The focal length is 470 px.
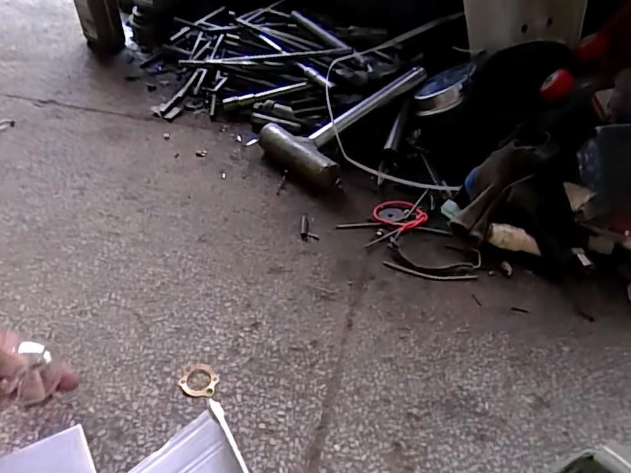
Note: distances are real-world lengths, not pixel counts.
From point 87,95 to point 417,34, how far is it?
0.606 m

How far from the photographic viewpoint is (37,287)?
539 millimetres

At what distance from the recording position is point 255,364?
48.1 cm

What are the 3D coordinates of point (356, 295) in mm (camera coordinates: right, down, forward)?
(48, 70, 552)

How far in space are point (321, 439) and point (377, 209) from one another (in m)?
0.332

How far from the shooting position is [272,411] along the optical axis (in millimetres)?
444

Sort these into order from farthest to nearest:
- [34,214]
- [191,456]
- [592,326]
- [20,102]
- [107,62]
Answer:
[107,62]
[20,102]
[34,214]
[592,326]
[191,456]

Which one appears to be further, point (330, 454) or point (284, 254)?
point (284, 254)

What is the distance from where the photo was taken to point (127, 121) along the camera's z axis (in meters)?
0.805

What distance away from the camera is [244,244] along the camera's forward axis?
1.984 ft

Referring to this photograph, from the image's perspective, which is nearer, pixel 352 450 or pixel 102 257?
pixel 352 450

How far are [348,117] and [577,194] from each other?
1.161 feet

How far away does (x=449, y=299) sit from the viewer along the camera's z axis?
55.9cm

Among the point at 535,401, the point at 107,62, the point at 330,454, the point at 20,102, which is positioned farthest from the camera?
the point at 107,62

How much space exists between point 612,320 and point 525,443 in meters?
0.211

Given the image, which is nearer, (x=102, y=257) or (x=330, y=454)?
(x=330, y=454)

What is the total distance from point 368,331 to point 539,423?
184mm

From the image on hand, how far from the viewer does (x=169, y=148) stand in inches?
29.60

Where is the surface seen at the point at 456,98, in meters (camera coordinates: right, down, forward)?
(0.226, -0.222, 0.755)

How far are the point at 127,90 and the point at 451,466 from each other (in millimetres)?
822

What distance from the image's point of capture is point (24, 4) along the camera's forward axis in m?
1.127

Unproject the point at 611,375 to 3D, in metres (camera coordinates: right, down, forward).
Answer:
(0.310, 0.146, 0.492)

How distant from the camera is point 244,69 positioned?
0.857 m
